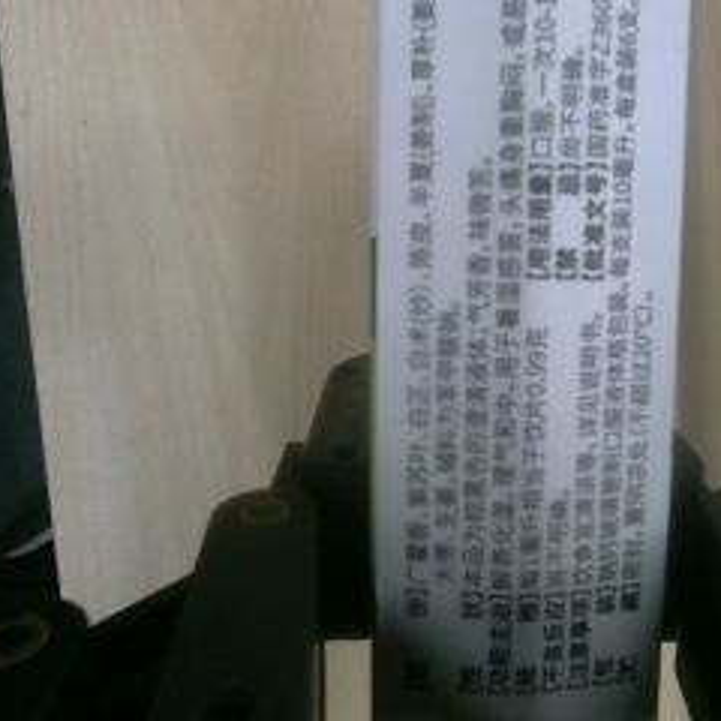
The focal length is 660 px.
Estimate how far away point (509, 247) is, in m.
0.065
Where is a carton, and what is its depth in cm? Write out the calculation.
Location: (527, 343)
Opposite edges: (375, 358), (675, 362)
Size in the image = sqrt((675 - 375)**2 + (362 - 358)**2) = 300 px
True size ~ 3.1 cm
Depth = focal length * true size / size in the image = 660 * 3.1 / 300 = 6.8 cm
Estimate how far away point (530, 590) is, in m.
0.069
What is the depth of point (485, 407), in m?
0.066
